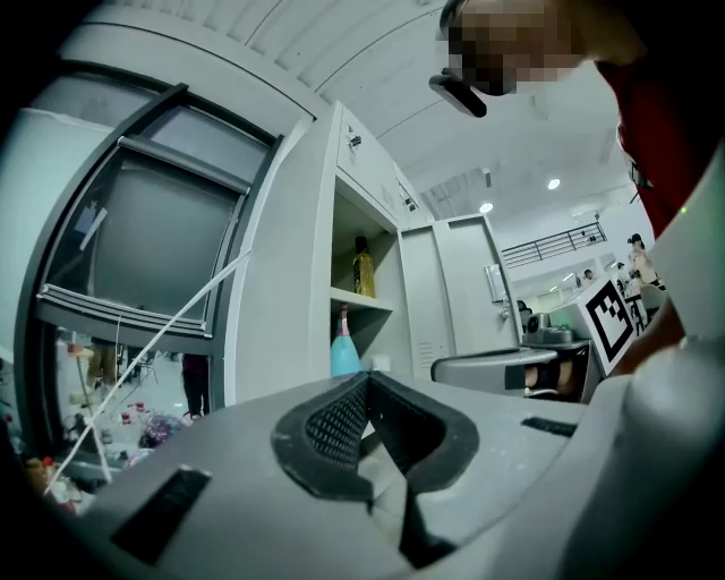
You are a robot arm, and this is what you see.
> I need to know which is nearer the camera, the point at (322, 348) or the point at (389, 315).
the point at (322, 348)
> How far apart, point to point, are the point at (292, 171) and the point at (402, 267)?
42.8 cm
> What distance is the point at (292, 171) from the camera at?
42.7 cm
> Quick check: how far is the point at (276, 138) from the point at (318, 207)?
153.0 cm
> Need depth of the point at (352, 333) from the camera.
52.7 cm
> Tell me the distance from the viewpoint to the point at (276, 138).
105.8 cm
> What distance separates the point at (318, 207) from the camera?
24.5 cm
